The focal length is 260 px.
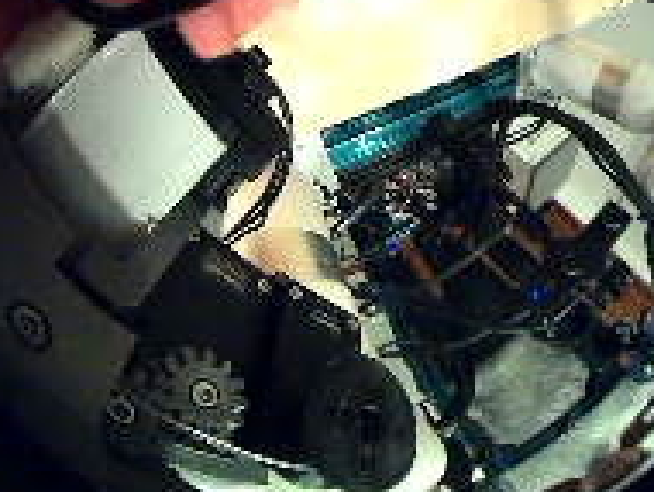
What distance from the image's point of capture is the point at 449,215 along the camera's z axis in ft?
2.02

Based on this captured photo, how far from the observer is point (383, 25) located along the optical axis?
0.15 m

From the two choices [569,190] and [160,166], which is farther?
[569,190]

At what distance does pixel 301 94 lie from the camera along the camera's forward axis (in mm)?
184

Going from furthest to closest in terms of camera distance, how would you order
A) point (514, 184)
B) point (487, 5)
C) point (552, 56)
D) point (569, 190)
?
point (569, 190) > point (514, 184) > point (552, 56) > point (487, 5)

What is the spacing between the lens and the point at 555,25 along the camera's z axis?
17.2 cm

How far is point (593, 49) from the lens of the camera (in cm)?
16.7

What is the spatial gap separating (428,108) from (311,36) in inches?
7.98

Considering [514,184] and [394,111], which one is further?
[514,184]

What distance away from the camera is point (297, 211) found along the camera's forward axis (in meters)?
0.22

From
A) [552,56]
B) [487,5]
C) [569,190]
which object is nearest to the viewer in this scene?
[487,5]

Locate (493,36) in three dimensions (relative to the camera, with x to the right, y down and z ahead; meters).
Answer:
(0.177, -0.192, 0.171)

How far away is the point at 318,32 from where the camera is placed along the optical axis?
5.62 inches

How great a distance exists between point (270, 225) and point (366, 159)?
0.18 meters

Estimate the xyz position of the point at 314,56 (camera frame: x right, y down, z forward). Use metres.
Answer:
(-0.013, -0.136, 0.159)

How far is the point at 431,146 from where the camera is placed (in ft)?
1.08

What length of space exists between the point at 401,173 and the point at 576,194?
4.892ft

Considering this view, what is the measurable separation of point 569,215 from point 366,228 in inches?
56.11

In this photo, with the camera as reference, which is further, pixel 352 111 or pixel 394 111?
pixel 394 111

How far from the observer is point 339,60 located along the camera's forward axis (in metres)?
0.17

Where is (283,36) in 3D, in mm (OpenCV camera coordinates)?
(-36, -139, 141)

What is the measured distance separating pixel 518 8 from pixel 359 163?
0.27 meters

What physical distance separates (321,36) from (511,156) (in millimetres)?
1137
